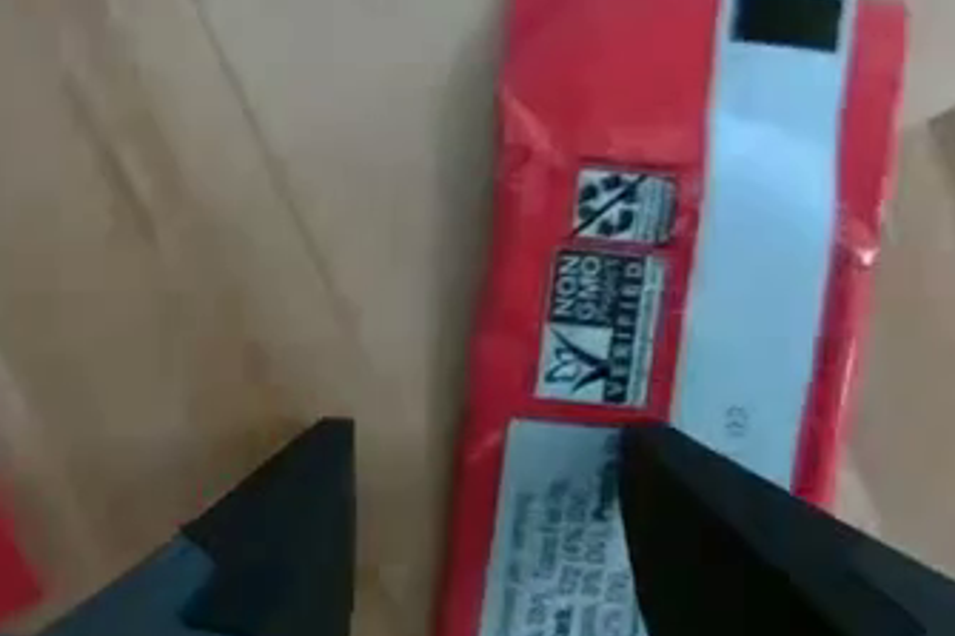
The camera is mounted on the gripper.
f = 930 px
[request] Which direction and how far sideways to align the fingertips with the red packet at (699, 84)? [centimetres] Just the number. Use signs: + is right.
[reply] +2.2
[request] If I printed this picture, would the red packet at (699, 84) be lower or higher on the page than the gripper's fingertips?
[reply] higher
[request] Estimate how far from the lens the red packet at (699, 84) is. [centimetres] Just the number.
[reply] 11.0
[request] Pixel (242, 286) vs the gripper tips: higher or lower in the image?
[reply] higher
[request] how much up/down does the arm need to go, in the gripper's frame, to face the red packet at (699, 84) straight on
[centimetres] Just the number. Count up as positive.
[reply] +4.2
